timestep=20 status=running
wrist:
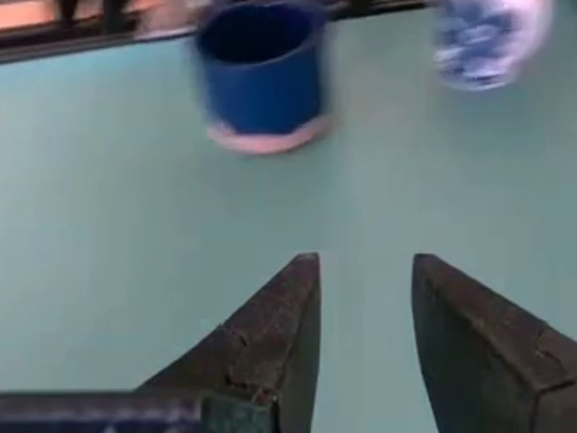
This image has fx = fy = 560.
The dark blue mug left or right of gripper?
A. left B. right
A
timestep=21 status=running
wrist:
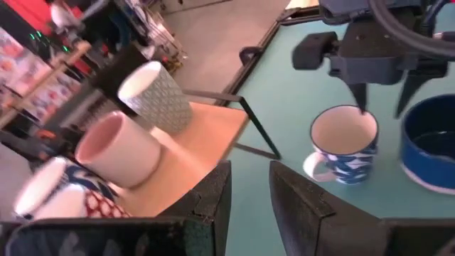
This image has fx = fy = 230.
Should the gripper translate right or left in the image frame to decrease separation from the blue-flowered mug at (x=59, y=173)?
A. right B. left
B
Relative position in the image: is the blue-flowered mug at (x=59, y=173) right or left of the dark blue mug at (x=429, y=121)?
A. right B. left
B
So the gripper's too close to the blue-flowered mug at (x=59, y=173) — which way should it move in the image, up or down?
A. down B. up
B
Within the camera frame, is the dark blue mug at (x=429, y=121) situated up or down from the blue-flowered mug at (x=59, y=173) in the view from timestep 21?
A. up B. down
A
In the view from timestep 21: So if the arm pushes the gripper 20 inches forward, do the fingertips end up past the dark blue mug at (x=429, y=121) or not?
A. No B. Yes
B
